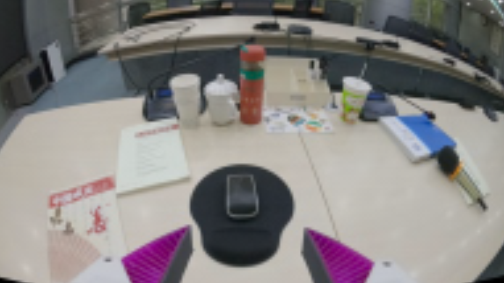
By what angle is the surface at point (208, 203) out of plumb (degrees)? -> 89
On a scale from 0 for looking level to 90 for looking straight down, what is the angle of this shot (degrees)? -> 39
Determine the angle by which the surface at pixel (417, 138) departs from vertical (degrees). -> 88
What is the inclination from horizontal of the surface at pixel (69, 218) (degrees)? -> 1
